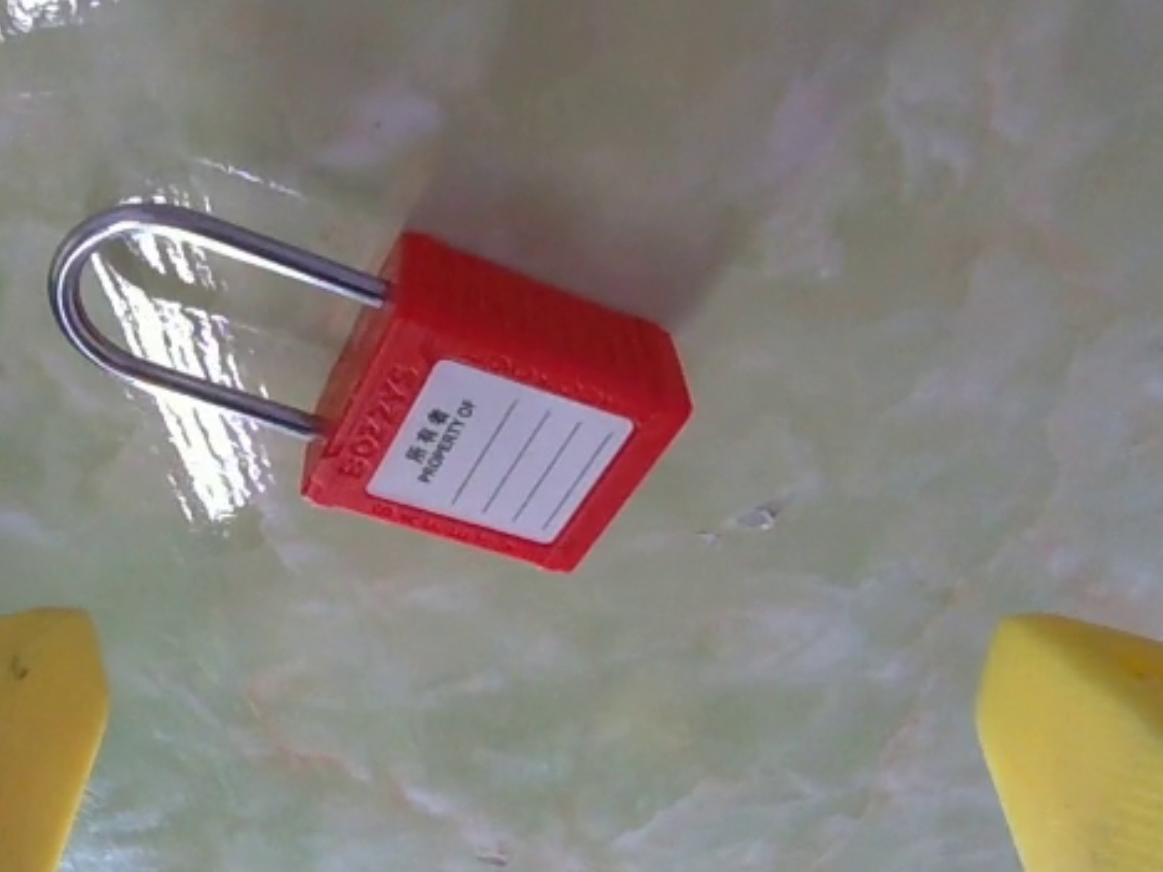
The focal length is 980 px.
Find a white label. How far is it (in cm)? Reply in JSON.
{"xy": [503, 455], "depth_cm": 13.9}
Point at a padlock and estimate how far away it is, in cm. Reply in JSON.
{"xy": [495, 408], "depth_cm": 13.4}
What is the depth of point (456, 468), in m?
0.140
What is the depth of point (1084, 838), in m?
0.078
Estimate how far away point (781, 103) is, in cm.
13.3
